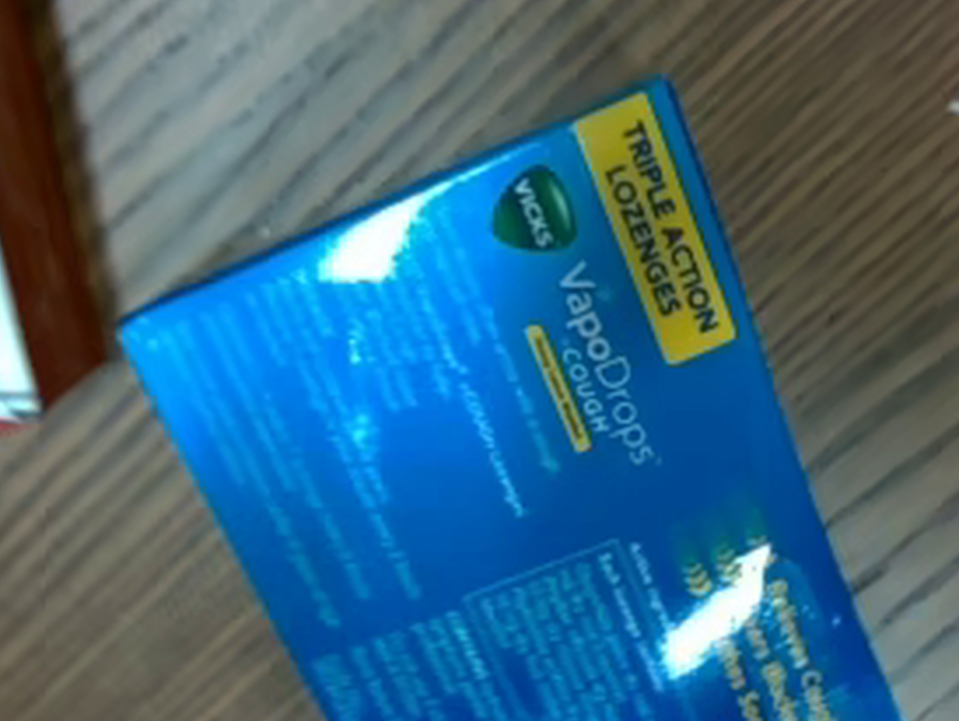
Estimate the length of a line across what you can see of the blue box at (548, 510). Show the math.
Actual span ≈ 8.0 cm
Endpoints: (266, 615), (788, 423)
Span in pixels = √((788 − 266)² + (615 − 423)²) = 556 px
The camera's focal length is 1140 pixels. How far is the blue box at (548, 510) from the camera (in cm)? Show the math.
Distance from the camera = focal length × actual span / span in pixels = 1140 × 8.0 / 556 = 16.4 cm
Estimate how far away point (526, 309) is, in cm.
15.2
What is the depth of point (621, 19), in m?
0.168
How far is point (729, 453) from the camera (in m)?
0.158
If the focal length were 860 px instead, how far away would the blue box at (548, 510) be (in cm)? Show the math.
Distance from the camera = focal length × actual span / span in pixels = 860 × 8.0 / 556 = 12.4 cm
